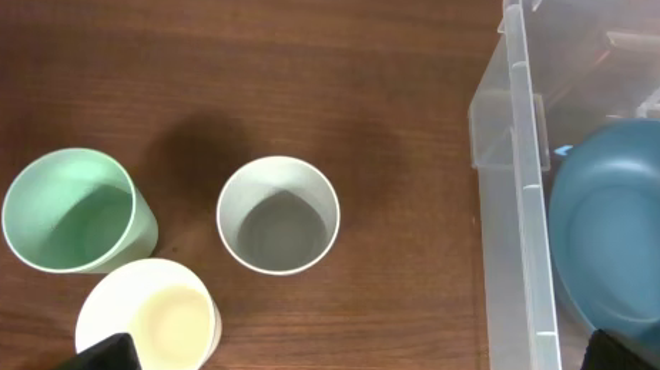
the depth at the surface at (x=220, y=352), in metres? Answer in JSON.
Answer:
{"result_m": 0.346}
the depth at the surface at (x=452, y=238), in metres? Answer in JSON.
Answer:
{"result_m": 0.379}
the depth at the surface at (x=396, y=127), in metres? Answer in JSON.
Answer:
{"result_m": 0.411}
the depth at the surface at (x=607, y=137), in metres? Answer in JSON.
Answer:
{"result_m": 0.368}
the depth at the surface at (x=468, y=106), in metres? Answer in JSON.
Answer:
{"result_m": 0.422}
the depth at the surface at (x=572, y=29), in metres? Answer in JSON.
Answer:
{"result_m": 0.331}
